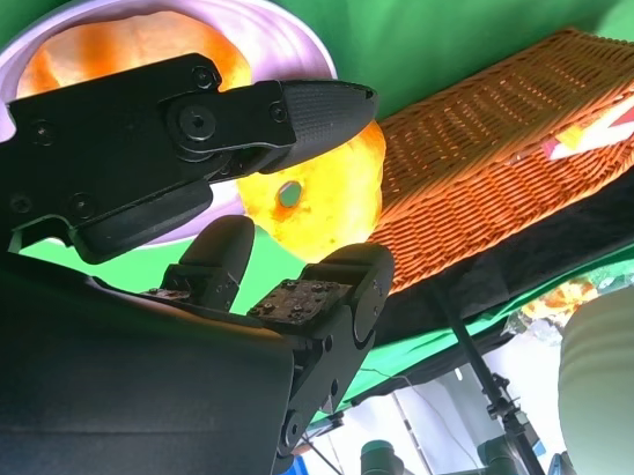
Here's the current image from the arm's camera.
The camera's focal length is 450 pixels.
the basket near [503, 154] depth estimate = 11.4 in.
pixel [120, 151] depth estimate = 3.0 in.
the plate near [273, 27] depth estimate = 9.3 in.
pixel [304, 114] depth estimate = 3.8 in.
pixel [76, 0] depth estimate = 6.9 in.
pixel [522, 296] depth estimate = 35.6 in.
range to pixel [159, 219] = 3.2 in.
